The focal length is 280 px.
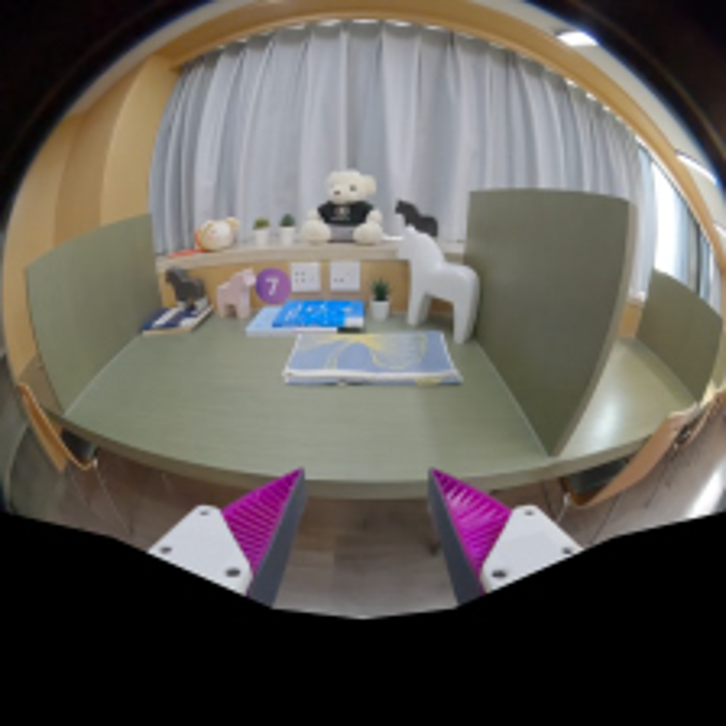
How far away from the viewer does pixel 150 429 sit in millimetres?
393

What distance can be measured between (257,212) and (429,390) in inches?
44.45

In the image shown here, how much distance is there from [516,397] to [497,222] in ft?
1.253

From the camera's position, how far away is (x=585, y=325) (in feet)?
0.949

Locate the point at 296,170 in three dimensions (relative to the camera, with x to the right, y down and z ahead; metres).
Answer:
(-0.300, -0.858, 1.028)

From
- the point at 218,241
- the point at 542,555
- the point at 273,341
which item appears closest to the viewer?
the point at 542,555

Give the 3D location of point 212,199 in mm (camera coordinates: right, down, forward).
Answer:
(-674, -725, 971)

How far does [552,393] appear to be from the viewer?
1.217ft

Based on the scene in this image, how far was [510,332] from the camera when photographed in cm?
51.8

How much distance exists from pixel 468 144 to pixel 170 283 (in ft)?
4.381

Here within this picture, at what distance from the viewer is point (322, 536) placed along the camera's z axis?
957 millimetres

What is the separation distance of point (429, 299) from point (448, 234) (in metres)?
0.604

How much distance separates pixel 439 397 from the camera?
0.509 meters

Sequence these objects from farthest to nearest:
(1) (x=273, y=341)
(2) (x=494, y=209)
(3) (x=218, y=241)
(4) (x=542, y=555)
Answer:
(3) (x=218, y=241)
(1) (x=273, y=341)
(2) (x=494, y=209)
(4) (x=542, y=555)

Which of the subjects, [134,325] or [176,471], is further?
[134,325]

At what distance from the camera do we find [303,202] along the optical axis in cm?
102.2

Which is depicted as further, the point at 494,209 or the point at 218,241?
the point at 218,241

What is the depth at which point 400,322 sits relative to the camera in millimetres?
797

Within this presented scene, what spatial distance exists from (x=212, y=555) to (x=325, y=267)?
81.0cm

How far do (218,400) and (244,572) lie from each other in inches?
18.92

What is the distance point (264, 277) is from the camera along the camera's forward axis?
2.664 feet

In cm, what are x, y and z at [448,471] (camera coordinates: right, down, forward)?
(12.0, 15.3, 36.5)

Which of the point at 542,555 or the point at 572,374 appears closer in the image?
the point at 542,555
